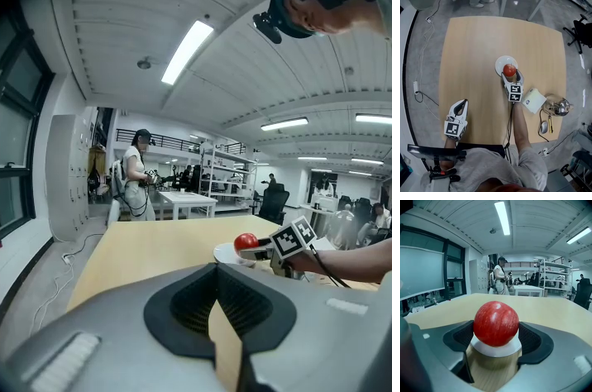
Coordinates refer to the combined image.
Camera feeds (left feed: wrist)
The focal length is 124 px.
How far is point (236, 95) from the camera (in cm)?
207.5
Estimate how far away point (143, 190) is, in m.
1.322
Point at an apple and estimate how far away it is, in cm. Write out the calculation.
Pixel: (246, 241)
Edge pixels: (233, 244), (257, 238)
Size in pixels = sqrt((257 - 233)^2 + (244 - 238)^2) = 25 px
True size: about 7.7 cm
Distance = focal length * true size / size in pixels = 124 * 7.7 / 25 = 38.2 cm
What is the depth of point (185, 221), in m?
0.707
